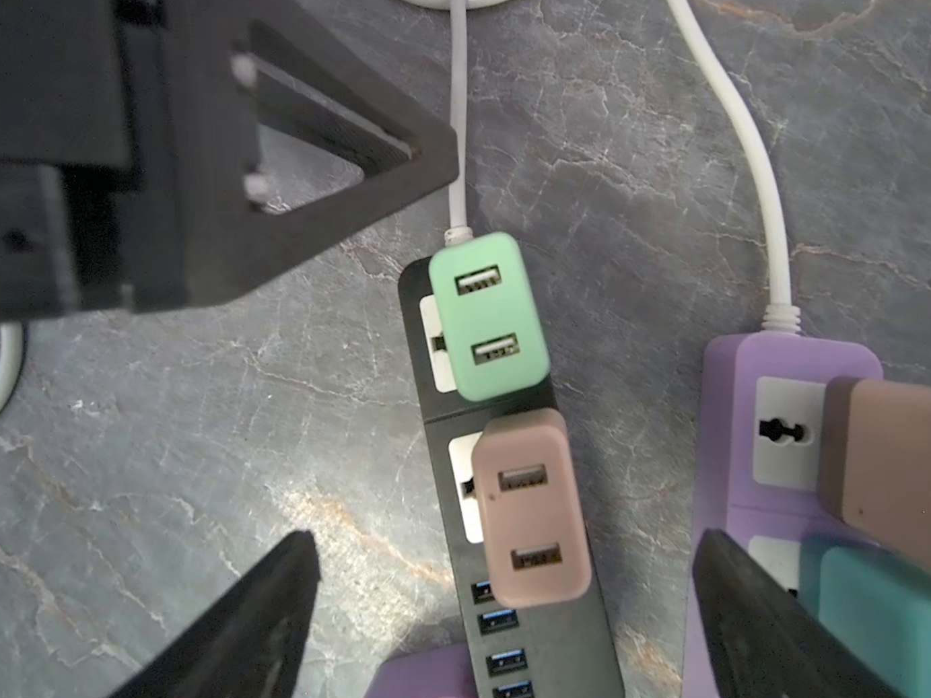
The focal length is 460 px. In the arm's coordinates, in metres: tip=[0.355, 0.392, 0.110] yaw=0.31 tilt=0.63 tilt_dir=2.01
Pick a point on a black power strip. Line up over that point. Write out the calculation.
Black power strip: at (544, 657)
Going straight down, the gripper lands at: (506, 521)
Error right in the picture ≈ 0.009 m
Error up in the picture ≈ -0.052 m
Picture right, in the arm's axes = (cos(yaw), sin(yaw)) = (cos(0.31), sin(0.31)) = (0.952, 0.305)
Picture up, in the arm's axes = (-sin(yaw), cos(yaw)) = (-0.305, 0.952)
Move = error right * picture right + error up * picture up = 0.009 * (0.952, 0.305) + (-0.052) * (-0.305, 0.952) = (0.024, -0.047) m
Target = tip + move = (0.355, 0.392) + (0.024, -0.047) = (0.379, 0.345) m
Distance to move = sqrt(0.024^2 + (-0.047)^2) = 0.053 m
Already lined up (within 0.02 m)? 0.053 >= 0.02, so no
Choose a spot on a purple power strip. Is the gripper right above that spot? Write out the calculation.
Purple power strip: at (423, 685)
Going straight down, the gripper lands at: (506, 521)
Error right in the picture ≈ -0.034 m
Error up in the picture ≈ -0.068 m
Picture right, in the arm's axes = (cos(yaw), sin(yaw)) = (cos(0.31), sin(0.31)) = (0.952, 0.305)
Picture up, in the arm's axes = (-sin(yaw), cos(yaw)) = (-0.305, 0.952)
Move = error right * picture right + error up * picture up = -0.034 * (0.952, 0.305) + (-0.068) * (-0.305, 0.952) = (-0.012, -0.075) m
Target = tip + move = (0.355, 0.392) + (-0.012, -0.075) = (0.343, 0.317) m
Distance to move = sqrt((-0.012)^2 + (-0.075)^2) = 0.076 m
Lined up (within 0.02 m)? 0.076 >= 0.02, so no
